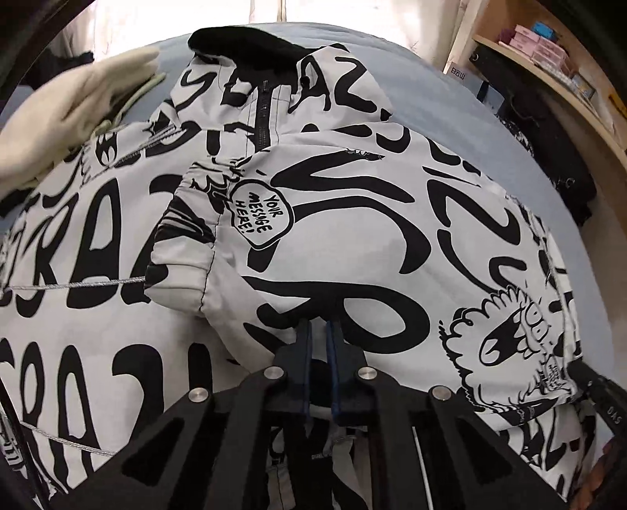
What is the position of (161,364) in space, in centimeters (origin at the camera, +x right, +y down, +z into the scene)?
(-7.4, 4.8, 9.4)

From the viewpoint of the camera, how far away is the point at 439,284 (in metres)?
0.132

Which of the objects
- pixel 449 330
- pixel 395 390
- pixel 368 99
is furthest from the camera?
pixel 368 99

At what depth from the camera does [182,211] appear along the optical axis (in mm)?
112

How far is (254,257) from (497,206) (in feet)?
0.753

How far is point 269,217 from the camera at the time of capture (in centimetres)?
14.4

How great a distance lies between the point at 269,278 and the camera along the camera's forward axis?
125mm

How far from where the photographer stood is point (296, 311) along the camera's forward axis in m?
0.116

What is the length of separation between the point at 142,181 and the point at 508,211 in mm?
335

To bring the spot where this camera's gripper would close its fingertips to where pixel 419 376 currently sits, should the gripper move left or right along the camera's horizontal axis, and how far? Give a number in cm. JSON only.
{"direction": "right", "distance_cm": 5.7}

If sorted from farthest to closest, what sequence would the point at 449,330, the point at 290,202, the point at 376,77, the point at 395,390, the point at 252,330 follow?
the point at 376,77 > the point at 290,202 > the point at 449,330 > the point at 252,330 > the point at 395,390

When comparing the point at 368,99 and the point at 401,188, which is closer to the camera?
the point at 401,188

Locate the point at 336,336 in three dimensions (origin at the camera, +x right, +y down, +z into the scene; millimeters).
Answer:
(11, 30, 101)

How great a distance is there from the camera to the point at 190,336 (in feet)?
0.344

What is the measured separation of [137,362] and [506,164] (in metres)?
0.485

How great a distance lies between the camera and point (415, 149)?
21.5cm

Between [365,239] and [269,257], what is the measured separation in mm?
55

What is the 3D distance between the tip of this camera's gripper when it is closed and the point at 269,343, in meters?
0.036

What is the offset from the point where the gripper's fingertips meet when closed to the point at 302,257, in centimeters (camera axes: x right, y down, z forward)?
(-0.5, -3.9, 0.1)

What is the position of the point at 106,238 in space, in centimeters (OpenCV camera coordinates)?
(-14.5, -1.9, 12.3)

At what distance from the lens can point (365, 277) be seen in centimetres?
12.8

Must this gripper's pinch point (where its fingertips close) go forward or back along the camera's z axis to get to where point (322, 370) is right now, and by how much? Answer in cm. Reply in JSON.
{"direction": "back", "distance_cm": 2.9}

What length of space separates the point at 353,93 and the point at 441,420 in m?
0.264

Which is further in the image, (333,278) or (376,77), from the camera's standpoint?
(376,77)

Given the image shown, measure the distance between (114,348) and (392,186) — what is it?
21.1 cm

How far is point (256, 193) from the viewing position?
152 mm

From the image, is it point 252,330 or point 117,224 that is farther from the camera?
point 117,224
